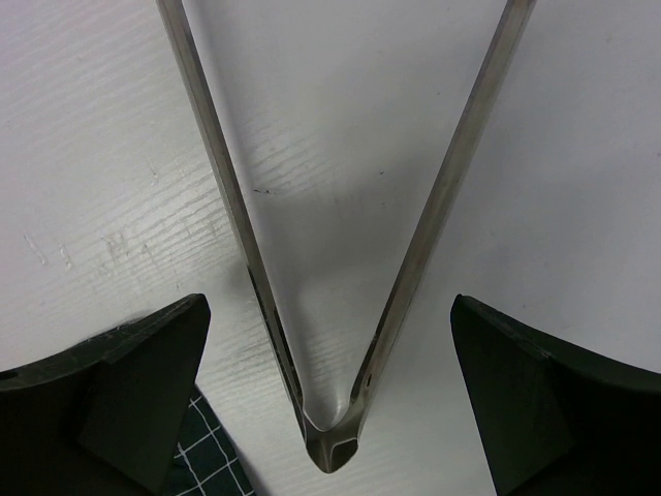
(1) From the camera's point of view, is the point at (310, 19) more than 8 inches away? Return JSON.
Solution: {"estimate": false}
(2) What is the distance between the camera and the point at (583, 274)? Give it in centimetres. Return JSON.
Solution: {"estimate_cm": 16.6}
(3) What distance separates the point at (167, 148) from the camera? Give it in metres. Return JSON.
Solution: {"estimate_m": 0.158}
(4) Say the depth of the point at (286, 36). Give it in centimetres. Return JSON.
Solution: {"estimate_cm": 14.8}
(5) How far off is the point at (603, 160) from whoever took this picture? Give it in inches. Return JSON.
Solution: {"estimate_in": 6.1}
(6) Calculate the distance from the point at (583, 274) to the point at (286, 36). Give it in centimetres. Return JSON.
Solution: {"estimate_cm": 15.0}
